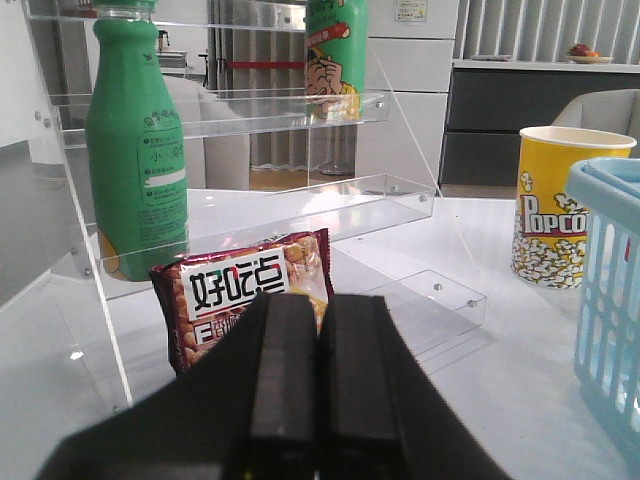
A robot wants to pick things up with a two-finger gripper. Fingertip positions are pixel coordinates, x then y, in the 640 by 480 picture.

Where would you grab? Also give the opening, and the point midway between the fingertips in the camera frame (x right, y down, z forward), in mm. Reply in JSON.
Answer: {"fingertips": [[444, 312], [497, 315]], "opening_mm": 54, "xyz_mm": [158, 101, 517]}

